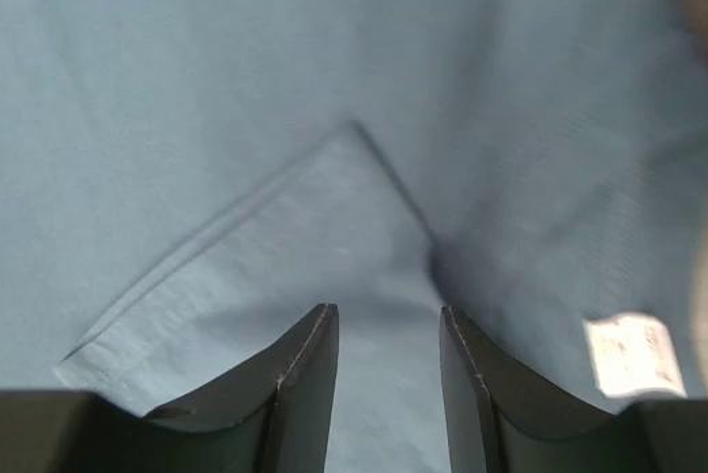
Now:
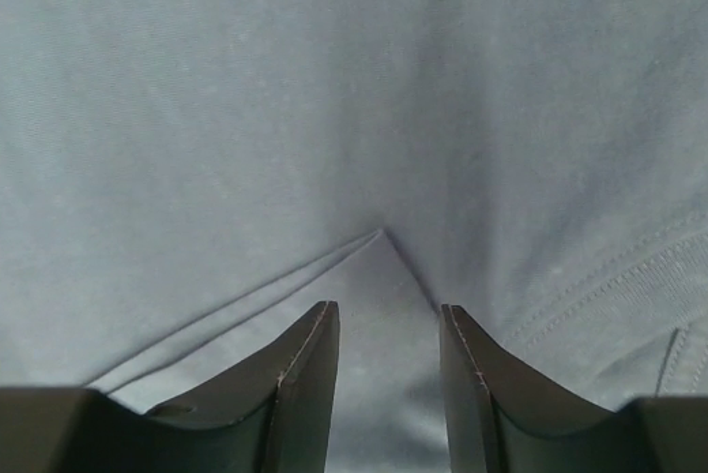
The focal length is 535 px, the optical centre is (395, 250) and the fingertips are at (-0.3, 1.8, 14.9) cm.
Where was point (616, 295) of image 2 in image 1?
[548, 161]
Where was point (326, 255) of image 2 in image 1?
[297, 161]
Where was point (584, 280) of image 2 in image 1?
[523, 151]
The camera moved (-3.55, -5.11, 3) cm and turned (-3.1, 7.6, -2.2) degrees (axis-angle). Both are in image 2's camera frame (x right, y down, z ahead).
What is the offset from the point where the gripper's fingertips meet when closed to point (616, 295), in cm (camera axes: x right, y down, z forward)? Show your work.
Match in image 1: (548, 161)
Lens distortion: small
Without the rotation = (548, 161) rotated by (3.1, -7.6, 2.2) degrees = (479, 138)
Shift in y = 138 - 295 = -157 px
Pixels from centre = 138 - 250 = -112 px
Depth = (focal length * move down - pixels from centre * move ahead) / shift = (535 * (-5.11) - (-112) * 3) / (-157) = (-2733.85 - (-336)) / (-157) = -2397.85 / (-157) = 15.3 cm
Right of the camera = (x - centre x) * depth / focal length = (616 - 395) * 15.3 / 535 = 6.3 cm
Down from the camera = (y - centre y) * depth / focal length = (295 - 250) * 15.3 / 535 = 1.3 cm
Offset = (right, down, depth) - fingertips = (6.3, 1.3, 15.3) - (-0.3, 1.8, 14.9) = (6.6, -0.5, 0.4) cm
Would the fingertips close on that exact spot? no
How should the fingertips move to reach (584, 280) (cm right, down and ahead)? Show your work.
Match in image 1: (523, 151)
Lens distortion: small
Without the rotation = (523, 151) rotated by (3.1, -7.6, 2.2) degrees = (455, 127)
Shift in y = 127 - 280 = -153 px
Pixels from centre = 127 - 250 = -123 px
Depth = (focal length * move down - pixels from centre * move ahead) / shift = (535 * (-5.11) - (-123) * 3) / (-153) = (-2733.85 - (-369)) / (-153) = -2364.85 / (-153) = 15.5 cm
Right of the camera = (x - centre x) * depth / focal length = (584 - 395) * 15.5 / 535 = 5.5 cm
Down from the camera = (y - centre y) * depth / focal length = (280 - 250) * 15.5 / 535 = 0.9 cm
Offset = (right, down, depth) - fingertips = (5.5, 0.9, 15.5) - (-0.3, 1.8, 14.9) = (5.8, -0.9, 0.6) cm
Would the fingertips close on that exact spot? no
